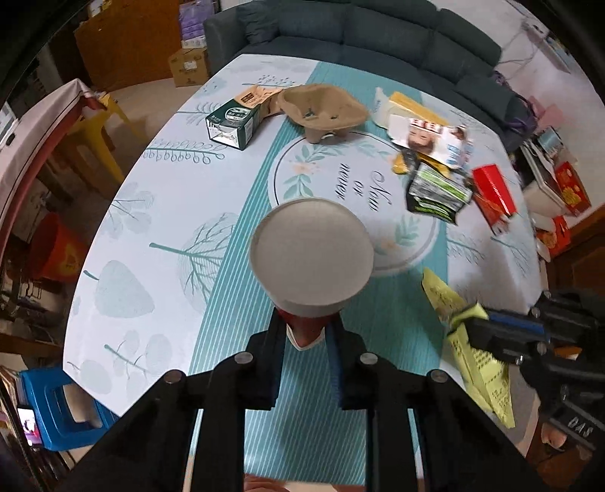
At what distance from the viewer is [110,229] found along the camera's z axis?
20.1 cm

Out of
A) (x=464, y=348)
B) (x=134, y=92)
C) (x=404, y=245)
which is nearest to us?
(x=464, y=348)

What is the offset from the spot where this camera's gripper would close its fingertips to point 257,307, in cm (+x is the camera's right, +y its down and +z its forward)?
(-3.6, 0.8, 5.8)

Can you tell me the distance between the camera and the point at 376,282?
206 millimetres

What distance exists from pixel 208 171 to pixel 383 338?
0.25 metres

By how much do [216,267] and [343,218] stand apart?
0.14 metres

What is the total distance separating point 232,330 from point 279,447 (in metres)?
0.11

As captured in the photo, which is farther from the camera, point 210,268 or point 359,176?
point 359,176

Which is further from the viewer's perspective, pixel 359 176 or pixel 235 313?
pixel 359 176

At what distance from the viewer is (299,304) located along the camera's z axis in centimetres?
8.7

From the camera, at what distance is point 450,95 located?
921mm

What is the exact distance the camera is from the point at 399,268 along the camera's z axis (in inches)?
8.37

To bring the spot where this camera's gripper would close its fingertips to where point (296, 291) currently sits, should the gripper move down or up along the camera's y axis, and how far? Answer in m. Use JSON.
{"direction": "up", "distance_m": 0.021}

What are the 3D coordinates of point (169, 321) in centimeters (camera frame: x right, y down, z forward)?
(-11.6, 5.7, 17.7)

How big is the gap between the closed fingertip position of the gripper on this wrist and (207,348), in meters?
0.10

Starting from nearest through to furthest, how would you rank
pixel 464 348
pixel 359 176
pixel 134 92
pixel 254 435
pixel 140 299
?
pixel 464 348, pixel 254 435, pixel 140 299, pixel 359 176, pixel 134 92

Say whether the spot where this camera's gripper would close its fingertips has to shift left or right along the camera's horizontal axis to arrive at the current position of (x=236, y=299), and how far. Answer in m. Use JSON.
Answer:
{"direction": "left", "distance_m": 0.055}

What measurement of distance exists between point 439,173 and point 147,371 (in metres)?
0.37

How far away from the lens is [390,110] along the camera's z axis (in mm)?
251

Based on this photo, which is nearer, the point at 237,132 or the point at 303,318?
the point at 303,318

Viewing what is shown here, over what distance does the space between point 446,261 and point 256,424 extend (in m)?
0.25

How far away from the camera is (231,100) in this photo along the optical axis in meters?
0.23

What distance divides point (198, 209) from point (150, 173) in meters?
0.10

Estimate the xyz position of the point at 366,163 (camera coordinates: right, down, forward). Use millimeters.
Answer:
(78, -111, 257)

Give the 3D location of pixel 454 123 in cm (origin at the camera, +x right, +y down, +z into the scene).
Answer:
(30.4, -26.4, 33.3)

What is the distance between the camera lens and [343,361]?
0.257 feet

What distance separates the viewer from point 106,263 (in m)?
0.19
